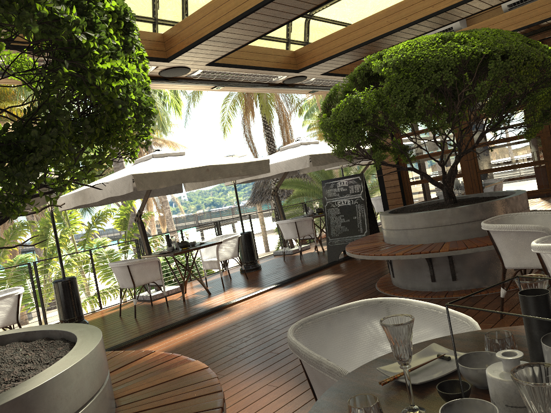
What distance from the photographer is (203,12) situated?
475 cm

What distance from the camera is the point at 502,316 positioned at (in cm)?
382

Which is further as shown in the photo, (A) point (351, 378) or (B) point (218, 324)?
(B) point (218, 324)

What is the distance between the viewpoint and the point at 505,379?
1007 millimetres

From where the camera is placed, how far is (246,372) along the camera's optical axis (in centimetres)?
369

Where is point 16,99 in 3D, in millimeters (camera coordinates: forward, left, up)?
(21524, 11689, 4432)

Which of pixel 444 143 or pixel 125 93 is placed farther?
pixel 444 143

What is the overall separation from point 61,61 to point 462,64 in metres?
3.68

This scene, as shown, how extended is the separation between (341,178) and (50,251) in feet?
25.1

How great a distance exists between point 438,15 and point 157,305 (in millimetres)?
5443

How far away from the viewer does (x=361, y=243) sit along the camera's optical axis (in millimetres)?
5848

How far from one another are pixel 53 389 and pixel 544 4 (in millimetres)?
7428

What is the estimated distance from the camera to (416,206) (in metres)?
6.24

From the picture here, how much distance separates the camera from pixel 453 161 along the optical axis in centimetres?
835

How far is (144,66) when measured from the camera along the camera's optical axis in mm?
2176

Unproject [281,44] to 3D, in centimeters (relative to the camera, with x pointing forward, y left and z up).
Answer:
(685, -9, 220)

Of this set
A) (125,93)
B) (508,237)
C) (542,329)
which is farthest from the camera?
(508,237)

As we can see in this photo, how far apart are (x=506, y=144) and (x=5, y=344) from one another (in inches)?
295

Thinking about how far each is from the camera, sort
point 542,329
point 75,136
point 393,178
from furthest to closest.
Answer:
point 393,178
point 75,136
point 542,329

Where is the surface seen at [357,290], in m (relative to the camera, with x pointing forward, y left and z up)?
(5.70, -0.98, -1.12)

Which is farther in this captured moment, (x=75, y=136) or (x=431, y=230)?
(x=431, y=230)

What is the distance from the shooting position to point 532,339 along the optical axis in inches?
41.9

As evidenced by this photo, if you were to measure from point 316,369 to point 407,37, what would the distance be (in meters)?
5.43
